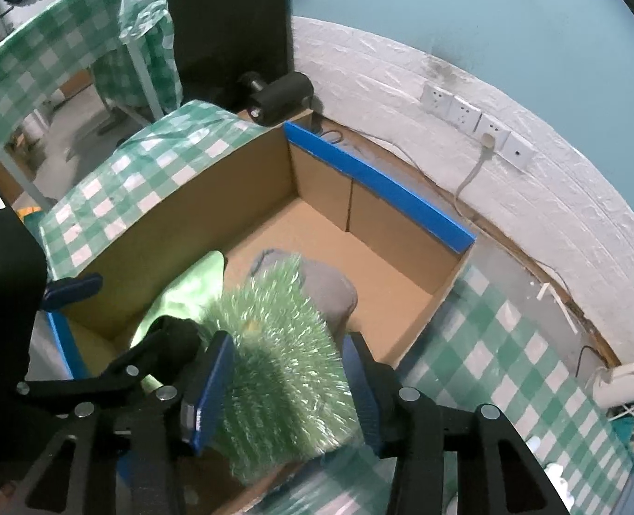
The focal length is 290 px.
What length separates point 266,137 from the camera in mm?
276

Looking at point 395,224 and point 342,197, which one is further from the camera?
point 342,197

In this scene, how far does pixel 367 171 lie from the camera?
0.797ft

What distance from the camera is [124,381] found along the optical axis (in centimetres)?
10.7

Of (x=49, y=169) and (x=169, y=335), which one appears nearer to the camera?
(x=169, y=335)

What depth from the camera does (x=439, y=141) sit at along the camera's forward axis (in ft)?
2.412

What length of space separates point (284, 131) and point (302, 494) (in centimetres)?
35.7

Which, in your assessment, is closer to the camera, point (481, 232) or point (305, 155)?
point (305, 155)

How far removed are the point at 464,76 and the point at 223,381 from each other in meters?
0.779

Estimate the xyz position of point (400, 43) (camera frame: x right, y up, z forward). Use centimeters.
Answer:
(23.8, 56.7, 58.4)

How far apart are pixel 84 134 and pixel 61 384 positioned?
1708 mm

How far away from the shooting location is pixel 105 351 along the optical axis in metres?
0.223

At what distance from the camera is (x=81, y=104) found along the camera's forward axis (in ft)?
4.326

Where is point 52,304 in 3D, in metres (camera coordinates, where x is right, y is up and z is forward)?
(-0.162, -0.028, 0.118)

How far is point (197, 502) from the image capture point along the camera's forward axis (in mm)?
154

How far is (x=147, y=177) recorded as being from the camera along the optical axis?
396 mm

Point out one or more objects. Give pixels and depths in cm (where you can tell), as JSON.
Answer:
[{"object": "open cardboard box", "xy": [373, 172], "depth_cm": 23.7}, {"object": "green checked cover", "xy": [508, 339], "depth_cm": 26.5}, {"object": "grey cloth", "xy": [331, 288], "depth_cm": 27.6}, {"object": "light green cloth", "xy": [192, 283], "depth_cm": 28.9}, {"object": "sparkly green cloth", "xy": [280, 371]}]

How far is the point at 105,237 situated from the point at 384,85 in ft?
2.640
